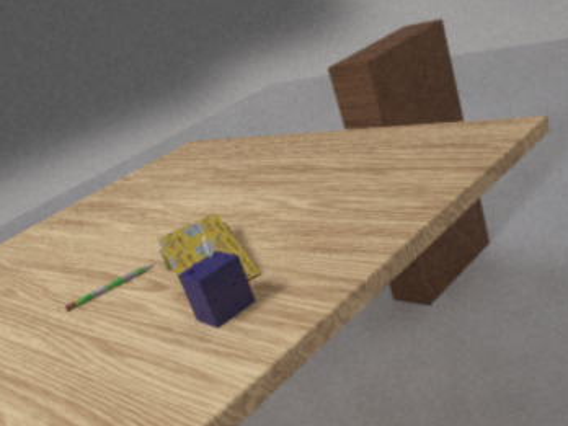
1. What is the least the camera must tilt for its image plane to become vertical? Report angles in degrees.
20 degrees.
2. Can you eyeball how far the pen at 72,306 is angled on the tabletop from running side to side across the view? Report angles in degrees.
30 degrees.
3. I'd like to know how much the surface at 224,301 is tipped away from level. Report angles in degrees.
90 degrees.
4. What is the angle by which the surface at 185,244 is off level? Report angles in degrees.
10 degrees.
